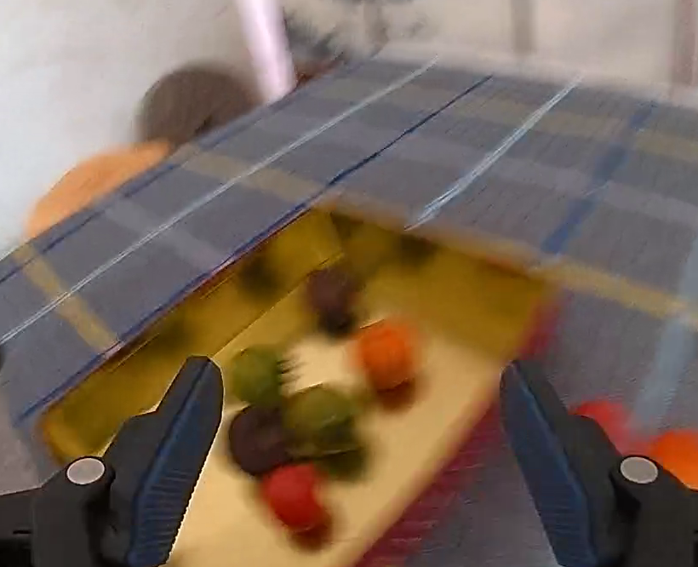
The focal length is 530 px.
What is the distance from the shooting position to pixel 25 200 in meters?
1.491

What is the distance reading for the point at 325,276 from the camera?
0.318 meters

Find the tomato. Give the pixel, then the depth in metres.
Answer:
[294, 492], 0.212 metres

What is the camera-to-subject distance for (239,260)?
1.031 ft

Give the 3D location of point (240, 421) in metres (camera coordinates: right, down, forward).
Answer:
(-0.051, 0.066, 0.240)

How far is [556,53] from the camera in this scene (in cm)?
101.9

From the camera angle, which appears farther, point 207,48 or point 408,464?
point 207,48

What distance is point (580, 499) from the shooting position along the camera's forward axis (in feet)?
0.232

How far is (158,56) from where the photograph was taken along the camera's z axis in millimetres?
1571

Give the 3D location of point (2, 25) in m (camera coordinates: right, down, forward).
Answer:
(-1.091, -0.768, 1.229)

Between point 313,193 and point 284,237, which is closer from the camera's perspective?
point 284,237

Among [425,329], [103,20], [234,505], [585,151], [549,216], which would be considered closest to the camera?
[234,505]

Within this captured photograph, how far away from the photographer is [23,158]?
56.68 inches

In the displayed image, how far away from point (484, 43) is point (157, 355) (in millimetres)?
1198

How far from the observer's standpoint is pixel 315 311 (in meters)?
0.314

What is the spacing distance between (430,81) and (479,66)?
7.9cm

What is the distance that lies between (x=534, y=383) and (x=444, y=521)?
14.4cm

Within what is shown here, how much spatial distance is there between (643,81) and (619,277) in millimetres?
753
